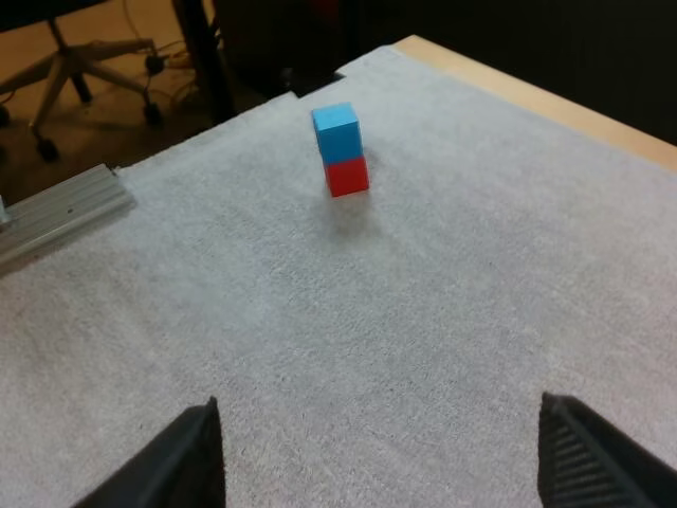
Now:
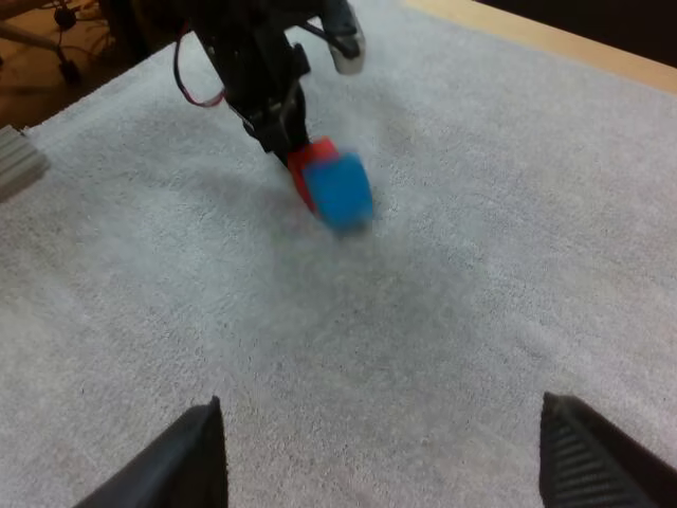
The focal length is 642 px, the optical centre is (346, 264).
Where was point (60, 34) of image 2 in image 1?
[149, 78]
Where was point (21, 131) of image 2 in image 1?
[113, 171]
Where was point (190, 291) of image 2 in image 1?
[253, 341]
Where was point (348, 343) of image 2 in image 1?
[401, 413]
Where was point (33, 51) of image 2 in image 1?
[121, 91]
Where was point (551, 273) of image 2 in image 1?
[613, 370]
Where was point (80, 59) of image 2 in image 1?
[163, 103]
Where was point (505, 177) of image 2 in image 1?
[572, 267]
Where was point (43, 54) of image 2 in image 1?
[130, 95]
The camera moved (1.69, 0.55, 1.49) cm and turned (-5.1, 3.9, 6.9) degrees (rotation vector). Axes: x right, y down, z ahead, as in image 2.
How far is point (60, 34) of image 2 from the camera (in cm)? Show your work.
Match in image 1: (149, 78)
Lens distortion: small
Without the rotation = (149, 78) rotated by (5.1, -3.9, -6.9) degrees = (68, 38)
Disparity in x = 68 − 60 = 8 px, too small to triangulate
Estimated depth ≈ 222.8 cm
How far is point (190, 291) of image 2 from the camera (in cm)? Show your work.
Match in image 1: (253, 341)
Lens distortion: small
Without the rotation = (253, 341) rotated by (5.1, -3.9, -6.9) degrees = (215, 297)
Disparity in x = 215 − 190 = 25 px
Pixels from centre = 215 − 346 = -131 px
Depth = (focal length × move right − pixels from centre × move ahead) / disparity = (642 × 1.69 − (-131) × 1.49) / 25 = (1084.98 − (-195.19)) / 25 = 1280.17 / 25 = 51.2 cm
